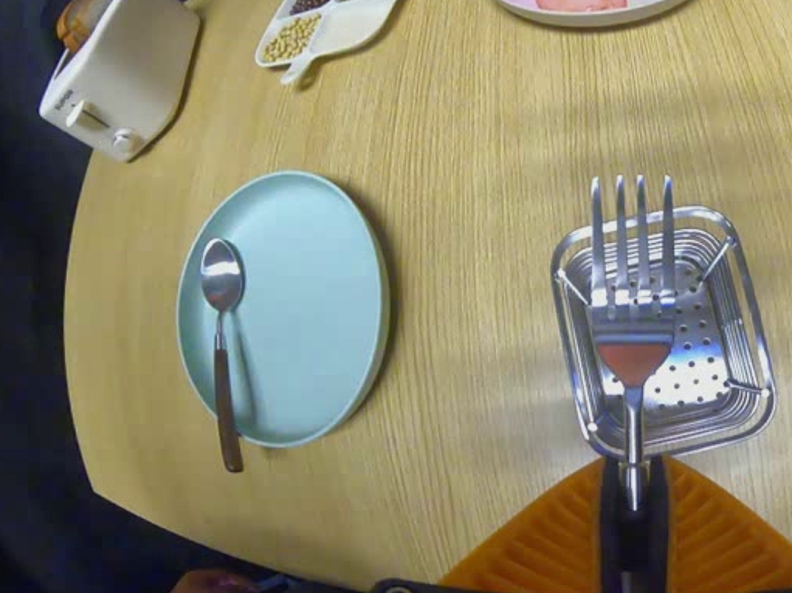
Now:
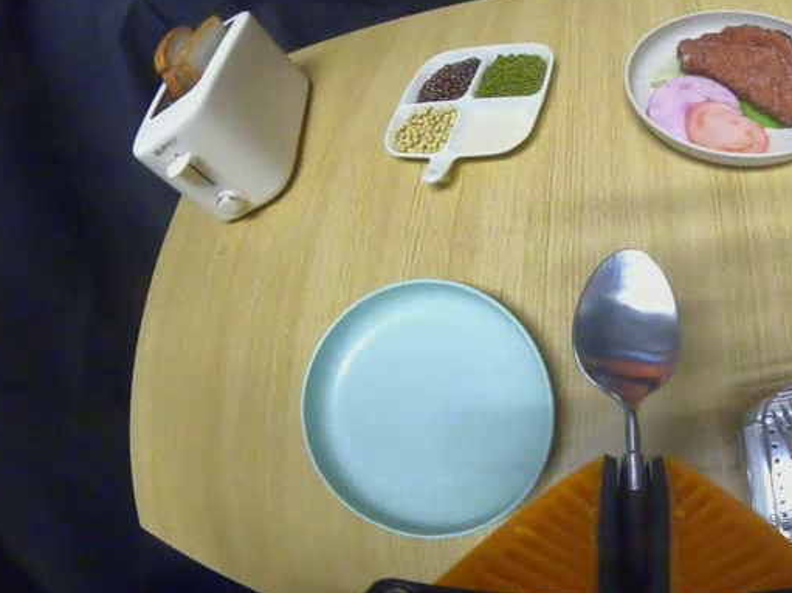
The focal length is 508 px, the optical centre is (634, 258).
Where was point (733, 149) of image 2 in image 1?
[585, 11]
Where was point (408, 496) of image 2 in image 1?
[266, 402]
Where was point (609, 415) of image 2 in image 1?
[450, 294]
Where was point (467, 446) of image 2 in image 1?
[316, 342]
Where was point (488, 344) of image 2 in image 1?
[329, 227]
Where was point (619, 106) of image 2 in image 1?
out of view
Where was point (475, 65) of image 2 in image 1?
out of view
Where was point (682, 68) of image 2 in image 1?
out of view
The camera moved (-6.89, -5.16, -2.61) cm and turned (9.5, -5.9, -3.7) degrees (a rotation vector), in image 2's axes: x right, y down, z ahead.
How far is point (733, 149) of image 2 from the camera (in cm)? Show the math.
Match in image 1: (585, 11)
Lens distortion: too large to triangulate
Depth by eye ≈ 39.2 cm
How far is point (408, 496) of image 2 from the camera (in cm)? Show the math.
Match in image 1: (266, 402)
Lens distortion: too large to triangulate
Depth by eye ≈ 30.2 cm
